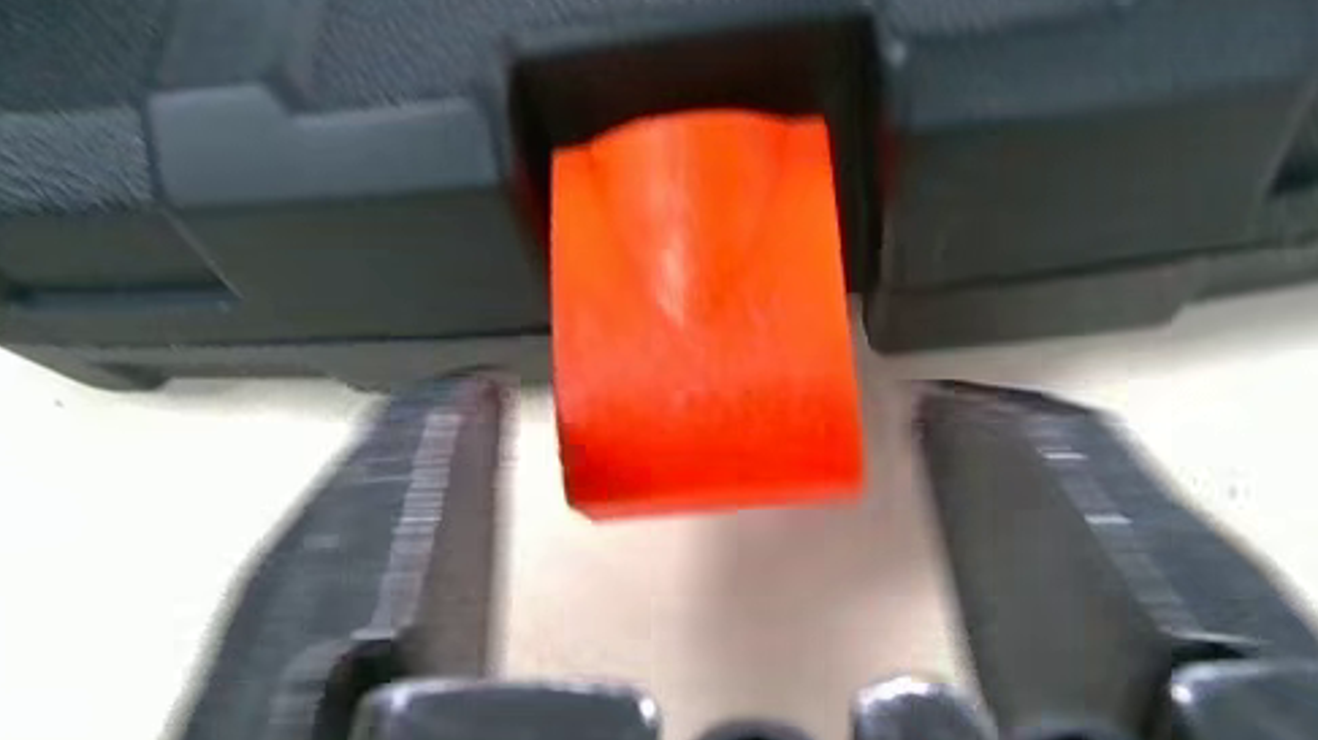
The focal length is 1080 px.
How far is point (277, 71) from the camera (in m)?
0.11
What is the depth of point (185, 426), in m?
0.16
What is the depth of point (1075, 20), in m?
0.10
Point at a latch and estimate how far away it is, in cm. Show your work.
Position in the image: (701, 310)
Edges: (683, 113), (716, 510)
Size in the image = √((716 − 683)² + (510 − 113)²) = 398 px
Physical size ≈ 3.8 cm
Depth = focal length × physical size ÷ size in the image = 1080 × 3.8 ÷ 398 = 10.3 cm
